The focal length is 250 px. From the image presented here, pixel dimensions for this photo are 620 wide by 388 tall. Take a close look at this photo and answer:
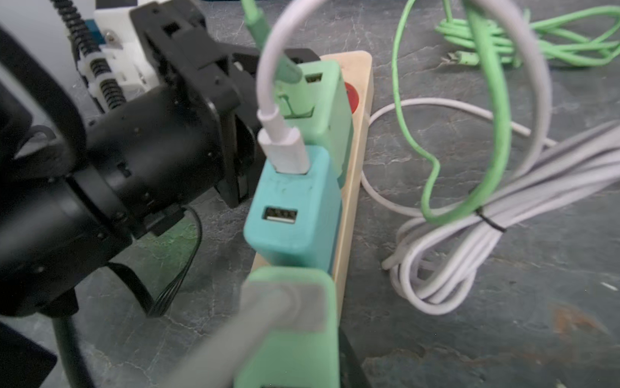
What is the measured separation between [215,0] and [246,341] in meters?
0.382

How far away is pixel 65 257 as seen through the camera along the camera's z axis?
0.305ft

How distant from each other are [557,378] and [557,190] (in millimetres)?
83

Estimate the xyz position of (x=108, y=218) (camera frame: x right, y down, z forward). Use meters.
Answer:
(-0.084, 0.009, 0.098)

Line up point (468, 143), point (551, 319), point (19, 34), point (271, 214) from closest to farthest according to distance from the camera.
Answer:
point (271, 214)
point (551, 319)
point (468, 143)
point (19, 34)

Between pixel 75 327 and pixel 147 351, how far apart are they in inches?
2.46

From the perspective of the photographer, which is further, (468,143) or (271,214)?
(468,143)

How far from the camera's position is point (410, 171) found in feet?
0.581

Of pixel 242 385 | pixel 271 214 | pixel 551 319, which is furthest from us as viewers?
pixel 551 319

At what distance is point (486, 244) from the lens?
11.5cm

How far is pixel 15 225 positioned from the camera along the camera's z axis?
0.266 feet

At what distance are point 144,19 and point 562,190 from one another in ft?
0.569

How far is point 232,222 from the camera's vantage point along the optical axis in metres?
0.179

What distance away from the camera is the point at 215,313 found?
0.501ft

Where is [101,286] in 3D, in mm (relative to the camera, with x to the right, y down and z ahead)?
(-152, 63, 170)

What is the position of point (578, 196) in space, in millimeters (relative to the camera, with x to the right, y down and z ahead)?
(94, 1, 100)

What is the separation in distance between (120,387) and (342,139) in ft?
0.609

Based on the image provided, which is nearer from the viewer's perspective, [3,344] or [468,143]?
[3,344]

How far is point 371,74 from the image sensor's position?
0.185m

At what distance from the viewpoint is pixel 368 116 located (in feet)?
0.615

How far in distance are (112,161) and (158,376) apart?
0.399 feet

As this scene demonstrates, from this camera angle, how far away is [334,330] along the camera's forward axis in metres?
0.067

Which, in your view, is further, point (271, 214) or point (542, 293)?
point (542, 293)
